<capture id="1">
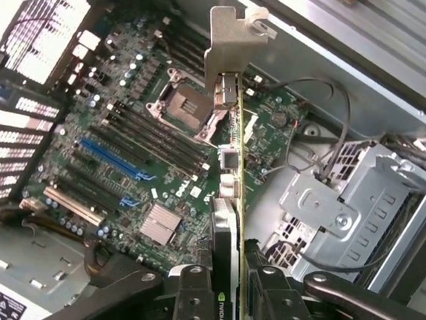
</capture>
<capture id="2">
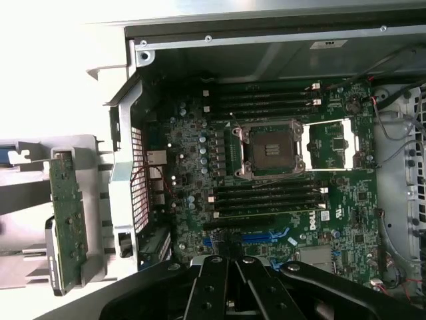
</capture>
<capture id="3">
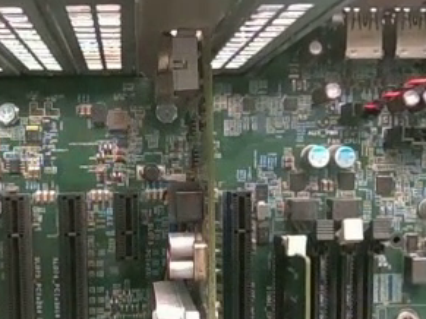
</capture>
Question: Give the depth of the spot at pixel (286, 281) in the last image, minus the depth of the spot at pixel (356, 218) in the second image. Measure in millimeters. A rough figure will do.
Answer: -140 mm

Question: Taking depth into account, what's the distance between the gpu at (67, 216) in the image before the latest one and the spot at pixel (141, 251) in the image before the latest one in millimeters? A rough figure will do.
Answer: 124 mm

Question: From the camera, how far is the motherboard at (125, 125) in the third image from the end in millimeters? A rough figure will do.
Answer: 390 mm

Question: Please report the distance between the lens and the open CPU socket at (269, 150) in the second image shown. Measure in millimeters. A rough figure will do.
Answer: 351 mm

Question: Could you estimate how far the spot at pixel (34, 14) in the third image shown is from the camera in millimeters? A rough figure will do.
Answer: 123 mm

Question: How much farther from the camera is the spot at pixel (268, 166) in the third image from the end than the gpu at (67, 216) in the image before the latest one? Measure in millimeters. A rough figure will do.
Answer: 93 mm

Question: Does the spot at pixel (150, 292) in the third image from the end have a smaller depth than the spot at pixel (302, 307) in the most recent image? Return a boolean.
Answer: True

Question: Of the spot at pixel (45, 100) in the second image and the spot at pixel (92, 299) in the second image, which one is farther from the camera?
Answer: The spot at pixel (45, 100) in the second image

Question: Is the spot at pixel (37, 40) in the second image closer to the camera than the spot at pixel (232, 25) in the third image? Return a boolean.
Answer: False

